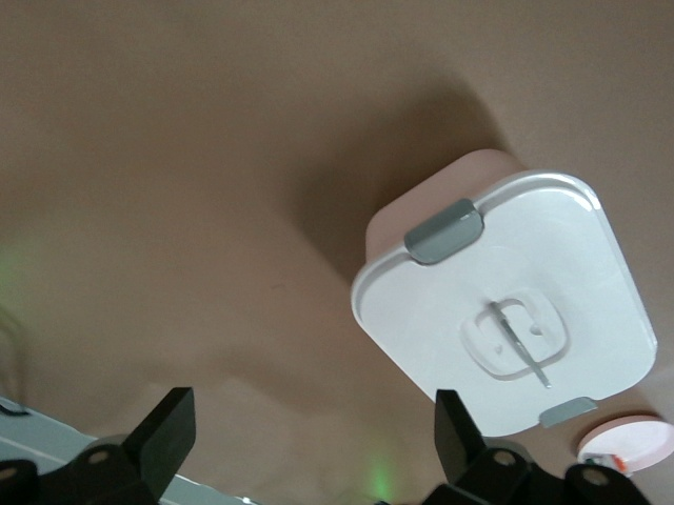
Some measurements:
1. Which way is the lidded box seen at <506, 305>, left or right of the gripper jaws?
Right
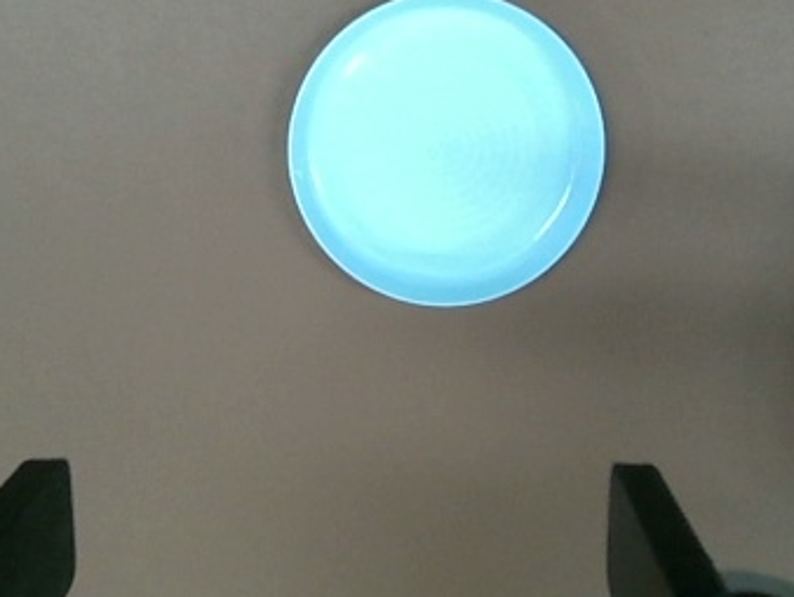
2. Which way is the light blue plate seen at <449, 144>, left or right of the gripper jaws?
Right
